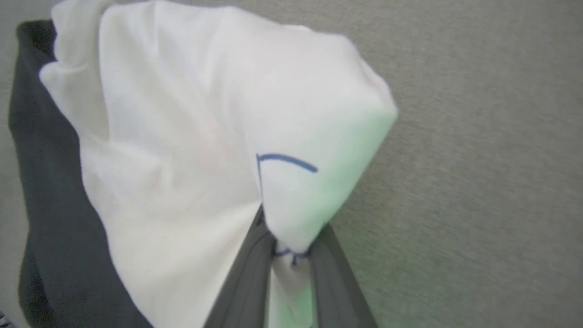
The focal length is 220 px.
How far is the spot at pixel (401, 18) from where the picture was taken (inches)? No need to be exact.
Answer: Around 6 in
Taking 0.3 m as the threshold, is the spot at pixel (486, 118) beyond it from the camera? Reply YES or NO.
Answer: NO
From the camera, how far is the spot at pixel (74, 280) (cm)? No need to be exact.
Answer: Around 12 cm
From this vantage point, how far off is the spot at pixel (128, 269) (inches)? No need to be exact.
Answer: Around 5 in
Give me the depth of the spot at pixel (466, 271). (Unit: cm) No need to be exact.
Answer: Around 11 cm
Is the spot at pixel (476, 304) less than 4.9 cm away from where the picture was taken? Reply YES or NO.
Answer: NO
